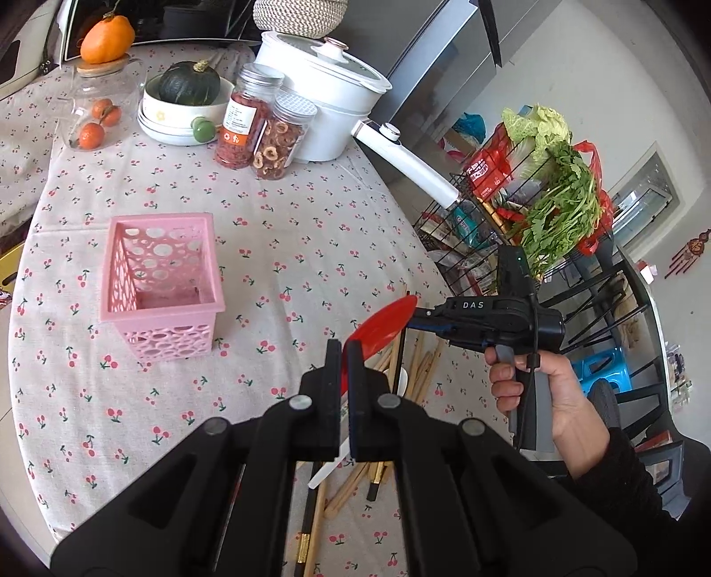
Query: What depth does the camera see the spot at pixel (434, 131) at? Measure in centimetres. Round it. Write numbers in words.
Result: One hundred two centimetres
Query: Guess how far the spot at pixel (201, 404) is from the lens. Measure in centimetres. Round it. Write numbers in words.
Result: Nineteen centimetres
Query: Is the spot at pixel (325, 436) nearer to the camera than the spot at pixel (208, 85), or the other way round?
Result: The spot at pixel (325, 436)
Query: Tell me the distance from the viewpoint to the spot at pixel (330, 303). Measure in centimetres. Round it. Write numbers in words.
Result: Thirty-one centimetres
Query: What's the z-distance of the spot at pixel (141, 423) from the camera? Measure in centimetres. Round it. Write numbers in words.
Result: Fifteen centimetres
Query: What's the straight distance from the spot at pixel (434, 131) over to the spot at pixel (141, 423)? Measure in centimetres. Round it. Write numbers in words.
Result: One hundred twenty-eight centimetres
Query: Straight-line distance, the spot at pixel (330, 303) to the spot at pixel (215, 169)? Measure in centimetres. Round it. Write numbers in words.
Result: Twenty-five centimetres
